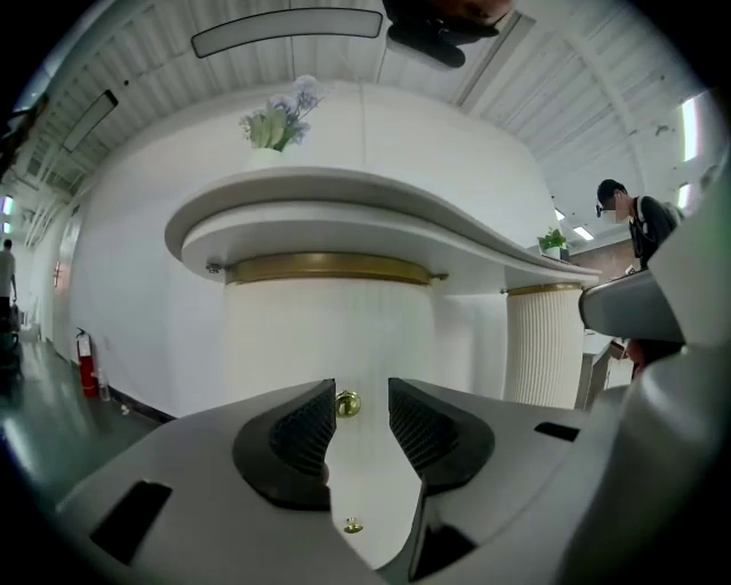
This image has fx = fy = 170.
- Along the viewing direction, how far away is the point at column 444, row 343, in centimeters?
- I'd estimate 71.3 centimeters.
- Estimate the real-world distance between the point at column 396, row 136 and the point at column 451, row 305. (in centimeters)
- About 105.3 centimeters.
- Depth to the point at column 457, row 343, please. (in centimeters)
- The depth is 72.6 centimeters.
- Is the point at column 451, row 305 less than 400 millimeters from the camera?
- No
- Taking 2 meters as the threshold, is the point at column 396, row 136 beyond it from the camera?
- No
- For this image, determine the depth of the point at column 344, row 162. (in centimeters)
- Maybe 75.9 centimeters.
